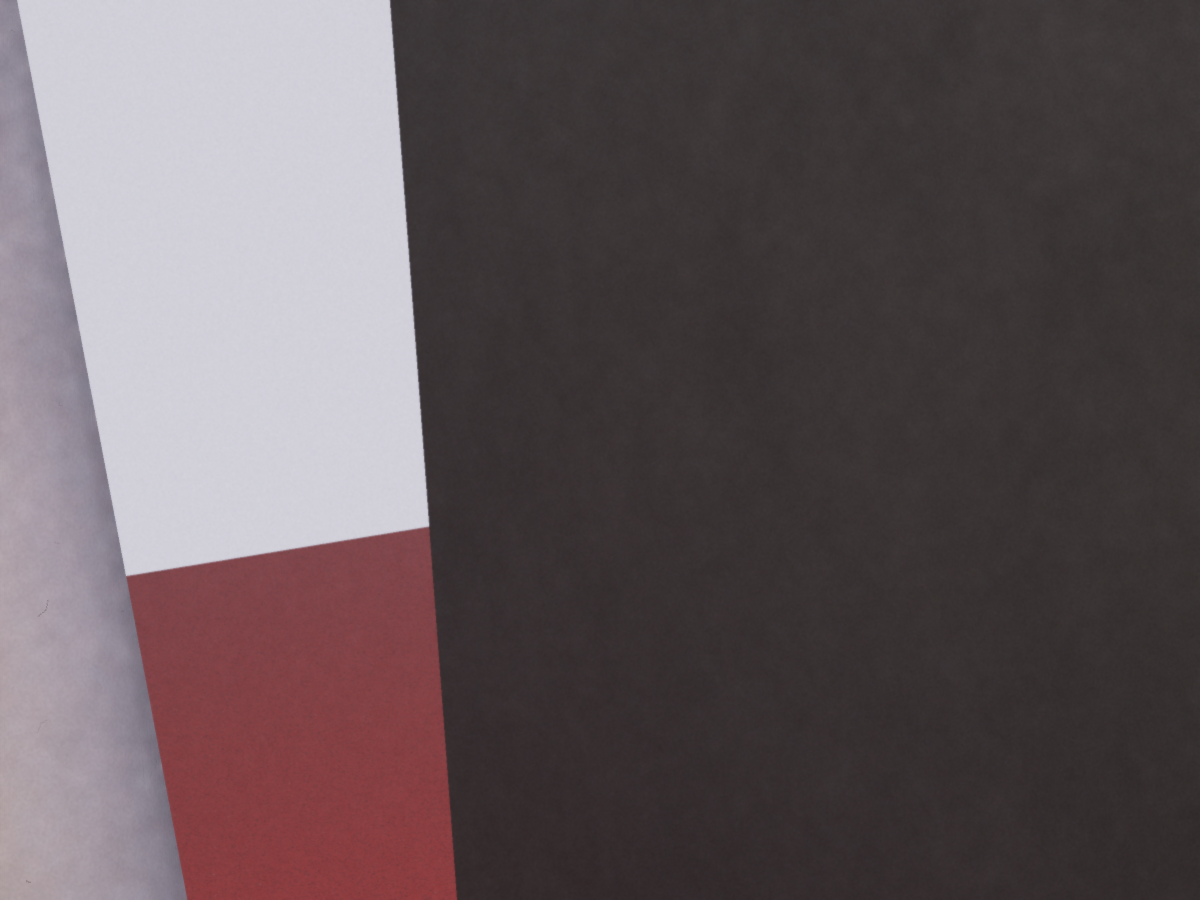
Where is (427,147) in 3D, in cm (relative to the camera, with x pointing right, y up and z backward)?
(-6.9, 12.1, -103.9)

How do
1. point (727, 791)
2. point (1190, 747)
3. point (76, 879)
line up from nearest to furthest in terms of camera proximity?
point (76, 879), point (1190, 747), point (727, 791)

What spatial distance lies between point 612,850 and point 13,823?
517 millimetres

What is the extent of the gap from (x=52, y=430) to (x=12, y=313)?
0.02 meters

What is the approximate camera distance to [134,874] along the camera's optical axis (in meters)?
0.49

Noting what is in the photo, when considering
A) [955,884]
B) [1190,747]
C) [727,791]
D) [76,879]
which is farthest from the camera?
[727,791]

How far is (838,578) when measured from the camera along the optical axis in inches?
31.63

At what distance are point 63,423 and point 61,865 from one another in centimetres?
8.2

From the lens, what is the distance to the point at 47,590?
1.575ft

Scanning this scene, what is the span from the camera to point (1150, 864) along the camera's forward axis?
683mm

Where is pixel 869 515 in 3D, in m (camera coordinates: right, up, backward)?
(0.081, -0.020, -0.782)

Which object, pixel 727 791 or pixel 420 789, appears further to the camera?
pixel 420 789

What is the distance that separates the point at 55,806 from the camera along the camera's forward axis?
48.0 cm

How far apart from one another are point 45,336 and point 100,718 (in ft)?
0.24

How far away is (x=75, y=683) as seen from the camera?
48.3cm

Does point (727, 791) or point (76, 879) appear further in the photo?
point (727, 791)

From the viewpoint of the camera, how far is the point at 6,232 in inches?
18.81

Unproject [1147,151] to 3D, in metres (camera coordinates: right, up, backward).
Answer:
(0.135, 0.074, -0.644)

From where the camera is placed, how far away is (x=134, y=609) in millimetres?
5066

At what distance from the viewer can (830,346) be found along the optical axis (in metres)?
0.79

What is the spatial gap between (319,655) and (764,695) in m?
3.83

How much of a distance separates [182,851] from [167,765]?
42.4 centimetres

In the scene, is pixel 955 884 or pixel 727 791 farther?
pixel 727 791
